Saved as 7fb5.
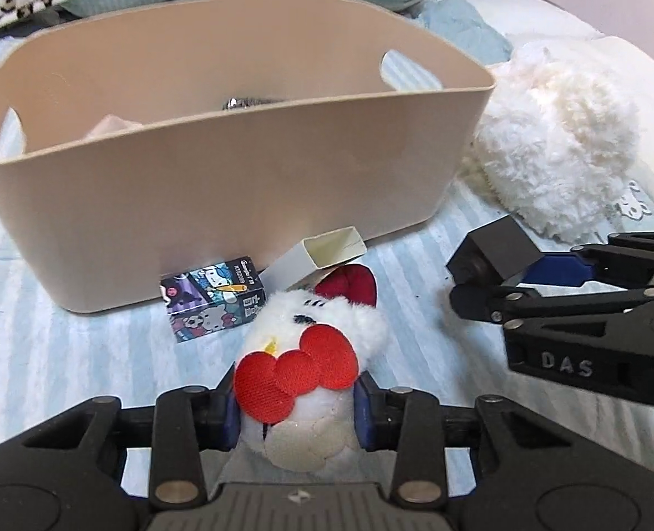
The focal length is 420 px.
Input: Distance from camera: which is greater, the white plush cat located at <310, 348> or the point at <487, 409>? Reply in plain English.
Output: It's the white plush cat located at <310, 348>.
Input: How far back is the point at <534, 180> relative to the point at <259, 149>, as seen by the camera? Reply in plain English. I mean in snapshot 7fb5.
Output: The point at <534, 180> is 12.3 centimeters farther back.
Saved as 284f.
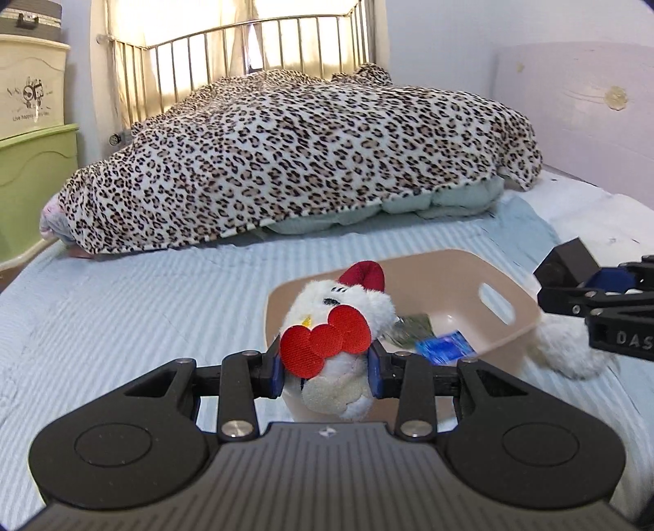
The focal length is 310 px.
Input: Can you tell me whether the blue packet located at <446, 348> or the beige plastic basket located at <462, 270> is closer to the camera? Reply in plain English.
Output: Looks like the blue packet.
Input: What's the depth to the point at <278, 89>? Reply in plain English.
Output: Around 75.5 centimeters.
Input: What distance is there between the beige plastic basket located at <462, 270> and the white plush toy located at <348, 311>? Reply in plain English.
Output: It's about 35.3 centimeters.
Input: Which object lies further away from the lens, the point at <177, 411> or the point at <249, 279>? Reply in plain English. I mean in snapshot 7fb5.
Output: Looks like the point at <249, 279>.
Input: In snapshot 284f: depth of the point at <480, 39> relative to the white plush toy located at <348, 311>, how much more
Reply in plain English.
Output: The gap is 91.7 centimeters.
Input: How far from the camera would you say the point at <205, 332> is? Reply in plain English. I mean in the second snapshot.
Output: The depth is 46.0 centimeters.
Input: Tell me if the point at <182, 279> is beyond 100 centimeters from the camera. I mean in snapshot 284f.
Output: No.
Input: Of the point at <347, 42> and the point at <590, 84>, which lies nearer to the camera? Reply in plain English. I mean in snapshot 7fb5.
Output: The point at <590, 84> is nearer.
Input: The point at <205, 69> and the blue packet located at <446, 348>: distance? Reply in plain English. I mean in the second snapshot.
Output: That's roughly 204.0 centimeters.
